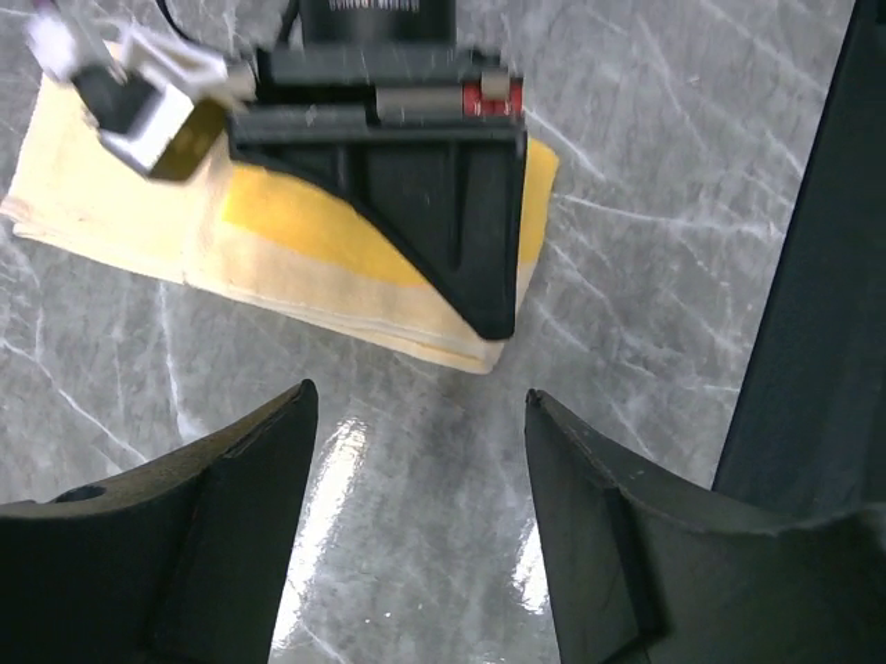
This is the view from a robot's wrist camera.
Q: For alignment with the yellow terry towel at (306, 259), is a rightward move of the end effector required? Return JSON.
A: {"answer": false}
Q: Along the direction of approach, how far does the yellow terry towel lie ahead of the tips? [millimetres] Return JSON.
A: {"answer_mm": 130}
